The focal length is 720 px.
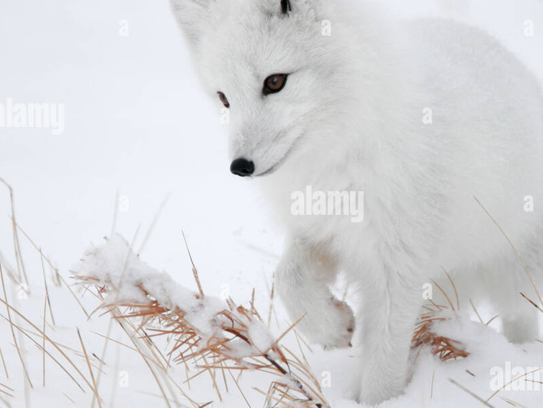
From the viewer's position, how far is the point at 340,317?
116 inches

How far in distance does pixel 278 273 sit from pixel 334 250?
0.26m

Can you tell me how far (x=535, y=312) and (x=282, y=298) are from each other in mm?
1573

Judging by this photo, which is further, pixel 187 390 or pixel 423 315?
pixel 423 315

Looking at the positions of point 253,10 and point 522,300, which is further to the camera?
point 522,300

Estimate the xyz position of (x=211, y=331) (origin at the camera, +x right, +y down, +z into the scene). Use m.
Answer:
(-0.17, 0.36, 2.03)

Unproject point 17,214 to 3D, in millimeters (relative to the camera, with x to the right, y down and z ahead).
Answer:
(-1827, 80, 5370)

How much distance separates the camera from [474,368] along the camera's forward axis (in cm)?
281

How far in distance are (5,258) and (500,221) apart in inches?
115

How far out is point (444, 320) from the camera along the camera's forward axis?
2.97 meters

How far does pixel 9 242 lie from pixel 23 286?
1.54 m

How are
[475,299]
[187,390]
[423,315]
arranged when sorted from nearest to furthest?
[187,390], [423,315], [475,299]

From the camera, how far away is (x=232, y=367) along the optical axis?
6.62 ft

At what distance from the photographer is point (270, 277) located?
484 centimetres

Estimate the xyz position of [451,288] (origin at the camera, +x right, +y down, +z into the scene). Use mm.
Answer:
(916, 431, 3600)

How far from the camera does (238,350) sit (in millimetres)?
2036

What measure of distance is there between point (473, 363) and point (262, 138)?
126cm

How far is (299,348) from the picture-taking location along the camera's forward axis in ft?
10.2

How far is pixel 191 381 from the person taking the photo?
2.71 m

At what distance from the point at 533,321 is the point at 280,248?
251 centimetres

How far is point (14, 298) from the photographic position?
3.42 metres

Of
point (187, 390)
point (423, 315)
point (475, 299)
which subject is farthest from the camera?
point (475, 299)

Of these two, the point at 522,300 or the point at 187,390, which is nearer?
the point at 187,390
